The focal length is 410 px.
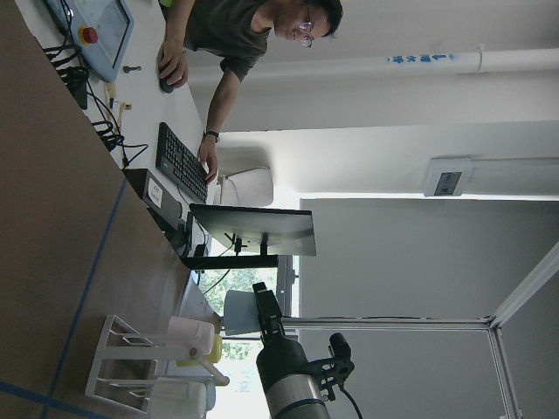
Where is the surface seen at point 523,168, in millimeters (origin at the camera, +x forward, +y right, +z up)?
(2487, 1495, 269)

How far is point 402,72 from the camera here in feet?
7.751

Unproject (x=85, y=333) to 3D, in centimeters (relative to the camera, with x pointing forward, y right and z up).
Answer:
(64.4, -30.9, -19.4)

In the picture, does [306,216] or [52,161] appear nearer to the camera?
[52,161]

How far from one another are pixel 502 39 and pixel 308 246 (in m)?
2.160

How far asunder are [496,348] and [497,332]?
5.3cm

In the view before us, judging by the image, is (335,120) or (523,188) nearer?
(335,120)

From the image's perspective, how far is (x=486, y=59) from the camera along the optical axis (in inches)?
89.64

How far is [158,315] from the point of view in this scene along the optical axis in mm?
919

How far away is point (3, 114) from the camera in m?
0.485

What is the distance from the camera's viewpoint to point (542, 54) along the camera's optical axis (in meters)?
2.249

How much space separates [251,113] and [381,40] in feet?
3.171

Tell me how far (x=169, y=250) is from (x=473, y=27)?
2.437m

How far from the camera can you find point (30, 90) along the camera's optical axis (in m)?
0.530

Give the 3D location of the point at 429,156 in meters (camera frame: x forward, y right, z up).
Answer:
(2.495, 0.917, 0.339)

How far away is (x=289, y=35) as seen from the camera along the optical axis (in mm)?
1591

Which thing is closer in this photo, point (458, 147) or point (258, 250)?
point (258, 250)

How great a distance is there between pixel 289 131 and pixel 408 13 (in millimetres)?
1035

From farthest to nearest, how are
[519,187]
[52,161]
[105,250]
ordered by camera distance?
[519,187], [105,250], [52,161]

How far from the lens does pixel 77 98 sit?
785 millimetres

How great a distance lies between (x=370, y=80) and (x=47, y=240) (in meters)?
2.241

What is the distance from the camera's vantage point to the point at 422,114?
90.64 inches

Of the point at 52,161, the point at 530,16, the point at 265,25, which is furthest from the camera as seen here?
the point at 530,16
